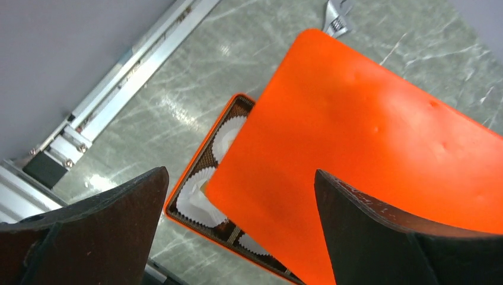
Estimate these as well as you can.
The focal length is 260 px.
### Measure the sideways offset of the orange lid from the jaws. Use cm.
right: 8.3

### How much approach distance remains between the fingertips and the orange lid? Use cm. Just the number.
7.2

